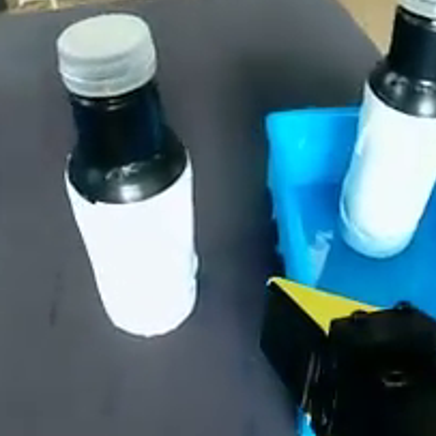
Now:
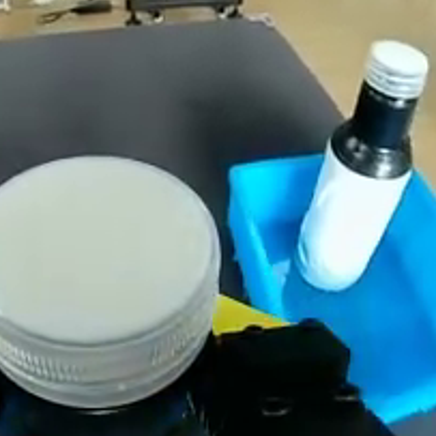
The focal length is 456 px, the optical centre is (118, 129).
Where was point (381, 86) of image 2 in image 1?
[415, 7]
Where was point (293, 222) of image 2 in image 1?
[335, 181]
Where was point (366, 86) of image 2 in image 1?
[400, 11]
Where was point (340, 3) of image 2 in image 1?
out of view
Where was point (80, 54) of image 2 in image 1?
hidden
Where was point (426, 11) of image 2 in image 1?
out of view
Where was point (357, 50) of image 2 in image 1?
hidden
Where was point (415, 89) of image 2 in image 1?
out of view
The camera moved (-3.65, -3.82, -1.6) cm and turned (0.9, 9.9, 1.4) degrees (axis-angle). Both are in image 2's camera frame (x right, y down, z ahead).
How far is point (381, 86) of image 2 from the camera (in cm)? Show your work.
Same point in image 1: (415, 7)
Lens distortion: too large to triangulate
Depth by eye ~ 23.6 cm
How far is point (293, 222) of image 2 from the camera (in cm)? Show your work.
Same point in image 1: (335, 181)
Lens distortion: too large to triangulate
Depth by eye ~ 38.9 cm
